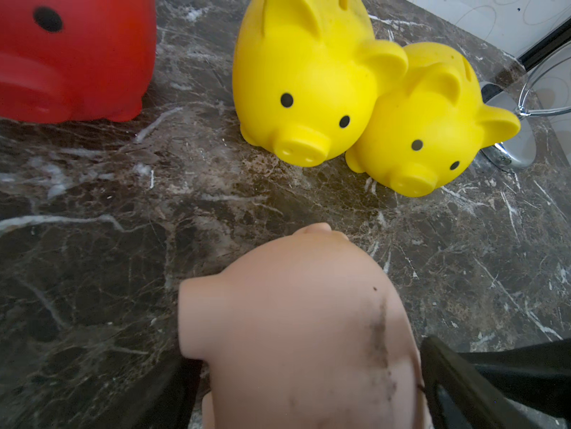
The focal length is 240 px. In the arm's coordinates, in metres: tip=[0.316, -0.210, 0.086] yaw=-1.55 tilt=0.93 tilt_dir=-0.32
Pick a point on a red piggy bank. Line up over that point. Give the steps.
Red piggy bank: pixel (54, 60)
Spot straight below the gripper: (261, 337)
Error right in the image ≈ -0.111 m
Error up in the image ≈ 0.102 m
Image right, in the arm's axes = (cos(yaw), sin(yaw)) = (cos(-1.55), sin(-1.55)) = (0.021, -1.000)
Image up, in the arm's axes = (-sin(yaw), cos(yaw)) = (1.000, 0.021)
Move = error right × image right + error up × image up = -0.111 × (0.021, -1.000) + 0.102 × (1.000, 0.021) = (0.100, 0.113) m
Goal = tip + move = (0.316, -0.210) + (0.100, 0.113) = (0.416, -0.097) m
Length of the move = √(0.100² + 0.113²) = 0.151 m
Lined up to begin with (within 0.02 m)? 0.151 ≥ 0.02, so no
